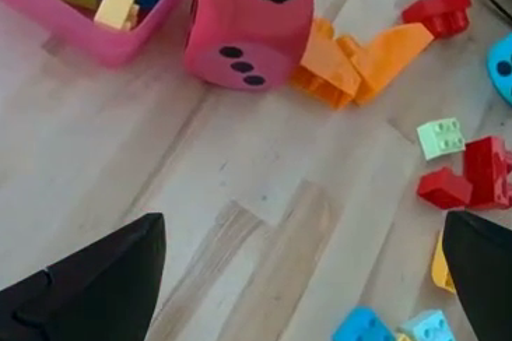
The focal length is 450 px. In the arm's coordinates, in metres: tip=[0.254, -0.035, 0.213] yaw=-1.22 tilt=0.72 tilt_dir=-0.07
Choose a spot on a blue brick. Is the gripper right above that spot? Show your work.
Blue brick: at (364, 340)
Going straight down, the gripper lands at: (172, 270)
Error right in the picture ≈ 0.137 m
Error up in the picture ≈ -0.049 m
Picture right, in the arm's axes = (cos(yaw), sin(yaw)) = (cos(-1.22), sin(-1.22)) = (0.344, -0.939)
Picture up, in the arm's axes = (-sin(yaw), cos(yaw)) = (0.939, 0.344)
Move = error right × picture right + error up × picture up = 0.137 × (0.344, -0.939) + (-0.049) × (0.939, 0.344) = (0.001, -0.145) m
Target = tip + move = (0.254, -0.035) + (0.001, -0.145) = (0.255, -0.180) m
Length of the move = √(0.001² + (-0.145)²) = 0.145 m
Lined up (within 0.02 m)? 0.145 ≥ 0.02, so no
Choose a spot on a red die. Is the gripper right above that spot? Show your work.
Red die: at (249, 35)
Going straight down, the gripper lands at: (172, 270)
Error right in the picture ≈ 0.031 m
Error up in the picture ≈ 0.146 m
Picture right, in the arm's axes = (cos(yaw), sin(yaw)) = (cos(-1.22), sin(-1.22)) = (0.344, -0.939)
Picture up, in the arm's axes = (-sin(yaw), cos(yaw)) = (0.939, 0.344)
Move = error right × picture right + error up × picture up = 0.031 × (0.344, -0.939) + 0.146 × (0.939, 0.344) = (0.148, 0.021) m
Target = tip + move = (0.254, -0.035) + (0.148, 0.021) = (0.402, -0.014) m
Length of the move = √(0.148² + 0.021²) = 0.149 m
Lined up (within 0.02 m)? 0.149 ≥ 0.02, so no
